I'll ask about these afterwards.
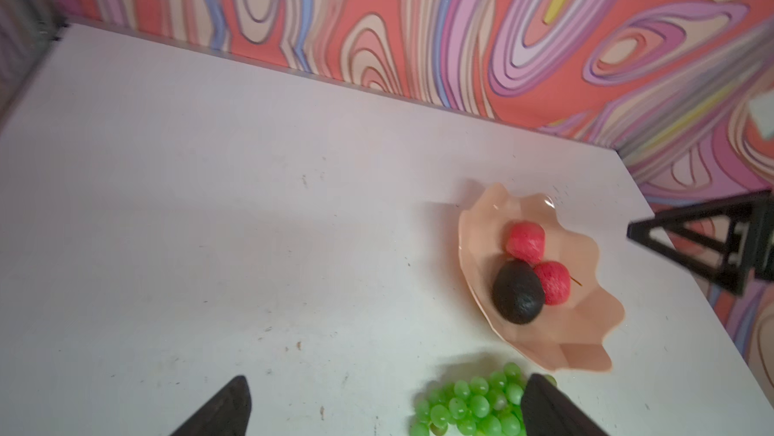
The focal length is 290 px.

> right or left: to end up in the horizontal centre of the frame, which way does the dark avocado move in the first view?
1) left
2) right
1
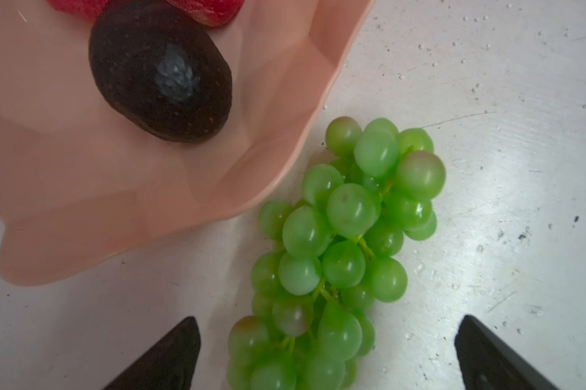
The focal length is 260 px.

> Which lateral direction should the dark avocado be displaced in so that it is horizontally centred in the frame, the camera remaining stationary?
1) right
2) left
1
